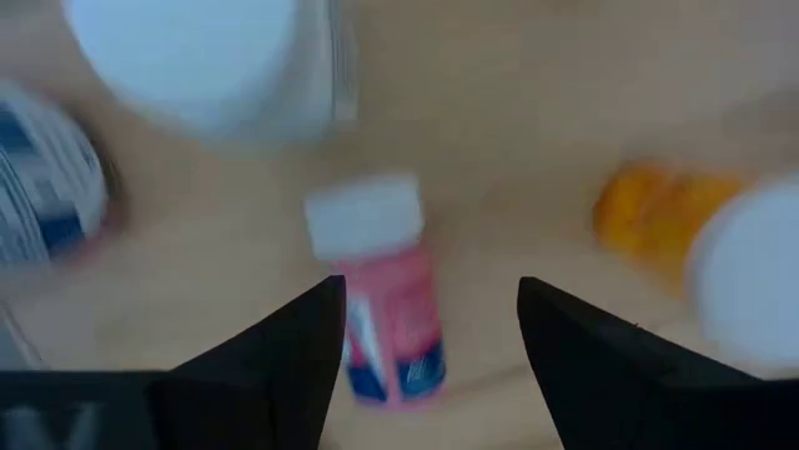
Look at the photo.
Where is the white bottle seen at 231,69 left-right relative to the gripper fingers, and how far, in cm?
3.7 cm to the left
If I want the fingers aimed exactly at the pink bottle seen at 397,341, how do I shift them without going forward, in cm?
1.2 cm to the left, then 2.5 cm down
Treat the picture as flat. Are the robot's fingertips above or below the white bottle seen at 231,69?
below
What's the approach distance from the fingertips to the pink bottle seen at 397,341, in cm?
about 1.6 cm
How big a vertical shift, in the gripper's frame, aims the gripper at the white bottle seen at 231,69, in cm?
5.7 cm up
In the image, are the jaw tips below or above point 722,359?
above
